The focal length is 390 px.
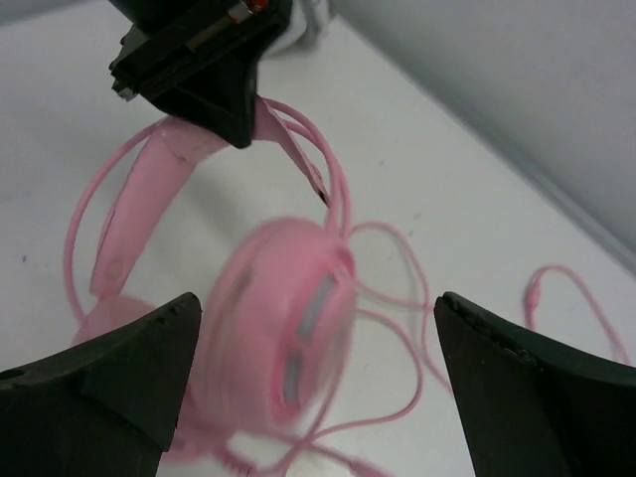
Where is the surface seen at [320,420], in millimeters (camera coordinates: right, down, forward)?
(-2, 170, 368)

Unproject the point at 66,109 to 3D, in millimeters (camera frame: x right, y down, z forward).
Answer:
(-319, -163, 480)

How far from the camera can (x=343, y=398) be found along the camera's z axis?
1.263 ft

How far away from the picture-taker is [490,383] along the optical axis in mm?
102

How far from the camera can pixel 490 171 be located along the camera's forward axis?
55.7cm

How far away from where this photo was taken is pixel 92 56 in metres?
0.525

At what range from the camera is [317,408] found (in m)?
0.377

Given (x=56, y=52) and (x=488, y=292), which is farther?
(x=56, y=52)

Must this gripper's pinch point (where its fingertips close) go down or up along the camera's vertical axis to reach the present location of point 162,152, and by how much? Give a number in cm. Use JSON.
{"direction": "up", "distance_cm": 7.7}

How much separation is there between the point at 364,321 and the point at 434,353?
84mm

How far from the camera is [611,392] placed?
0.195 feet

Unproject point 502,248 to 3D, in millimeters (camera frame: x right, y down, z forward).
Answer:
(230, 10, 499)

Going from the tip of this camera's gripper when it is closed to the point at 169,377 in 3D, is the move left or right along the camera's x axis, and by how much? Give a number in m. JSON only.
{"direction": "left", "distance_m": 0.044}

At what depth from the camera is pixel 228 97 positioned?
21.0 cm

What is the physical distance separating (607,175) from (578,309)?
0.674 feet

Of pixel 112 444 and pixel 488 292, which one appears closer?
pixel 112 444

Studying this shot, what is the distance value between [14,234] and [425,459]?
0.473 m

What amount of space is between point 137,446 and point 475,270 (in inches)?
17.60

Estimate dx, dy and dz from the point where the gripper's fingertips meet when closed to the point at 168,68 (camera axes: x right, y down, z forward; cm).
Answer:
(-7.0, -10.4, 3.2)

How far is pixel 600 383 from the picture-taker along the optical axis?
6.2 centimetres

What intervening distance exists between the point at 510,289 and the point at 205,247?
0.365 meters

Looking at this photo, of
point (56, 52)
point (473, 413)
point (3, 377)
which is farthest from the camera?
point (56, 52)

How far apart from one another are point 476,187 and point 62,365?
54.0 centimetres

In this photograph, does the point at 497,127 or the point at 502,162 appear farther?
the point at 497,127

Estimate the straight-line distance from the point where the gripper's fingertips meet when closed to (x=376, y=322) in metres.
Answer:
0.292

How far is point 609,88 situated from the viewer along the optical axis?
48.9 cm

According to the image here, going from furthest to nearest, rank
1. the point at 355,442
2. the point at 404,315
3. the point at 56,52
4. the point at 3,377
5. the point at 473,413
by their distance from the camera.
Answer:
the point at 56,52 > the point at 404,315 > the point at 355,442 > the point at 473,413 > the point at 3,377
